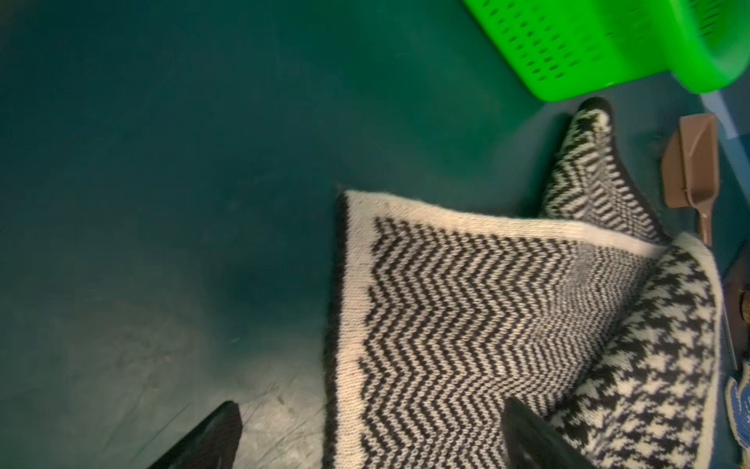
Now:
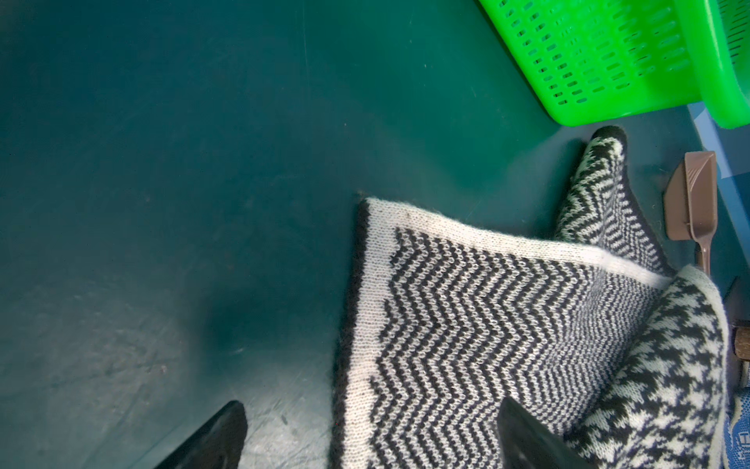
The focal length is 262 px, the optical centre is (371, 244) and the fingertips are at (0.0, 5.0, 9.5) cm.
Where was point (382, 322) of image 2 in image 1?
[367, 307]
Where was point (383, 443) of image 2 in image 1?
[375, 417]
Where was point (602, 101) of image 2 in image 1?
[580, 74]
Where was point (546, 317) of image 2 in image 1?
[529, 293]
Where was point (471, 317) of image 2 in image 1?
[455, 298]
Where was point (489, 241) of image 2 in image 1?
[470, 224]
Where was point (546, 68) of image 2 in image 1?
[522, 46]
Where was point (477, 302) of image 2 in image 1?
[460, 283]
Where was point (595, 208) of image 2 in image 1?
[579, 183]
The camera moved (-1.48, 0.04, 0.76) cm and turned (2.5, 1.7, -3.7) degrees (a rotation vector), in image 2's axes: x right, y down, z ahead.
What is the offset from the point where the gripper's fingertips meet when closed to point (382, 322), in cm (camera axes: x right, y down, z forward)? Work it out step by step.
Same point in image 1: (367, 307)
Lens distortion: small
With the camera's turn undone = (367, 307) rotated by (-2.5, -1.7, 3.7) degrees = (355, 319)
Disparity in x = 355 - 382 = -27 px
Pixels from centre = 355 - 371 = -16 px
Depth = (focal length · move right - pixels from centre · move ahead) / disparity = (262 · (-1.48) - (-16) · 0.76) / (-27) = (-387.76 - (-12.16)) / (-27) = -375.6 / (-27) = 13.9 cm
Right of the camera ≈ 0.6 cm
Down from the camera ≈ 3.8 cm
Offset = (right, down, depth) - fingertips = (0.6, 3.8, 13.9) - (0.0, 5.0, 9.5) = (0.6, -1.2, 4.4) cm
Between the fingers? no
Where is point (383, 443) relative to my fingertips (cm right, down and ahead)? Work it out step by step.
Same point in image 1: (375, 417)
Lens distortion: small
With the camera's turn undone = (375, 417) rotated by (-2.5, -1.7, 3.7) degrees = (355, 434)
Disparity in x = 355 - 383 = -28 px
Pixels from centre = 355 - 371 = -16 px
Depth = (focal length · move right - pixels from centre · move ahead) / disparity = (262 · (-1.48) - (-16) · 0.76) / (-28) = (-387.76 - (-12.16)) / (-28) = -375.6 / (-28) = 13.4 cm
Right of the camera ≈ 0.6 cm
Down from the camera ≈ 9.5 cm
Offset = (right, down, depth) - fingertips = (0.6, 9.5, 13.4) - (0.0, 5.0, 9.5) = (0.6, 4.5, 3.9) cm
Between the fingers? no
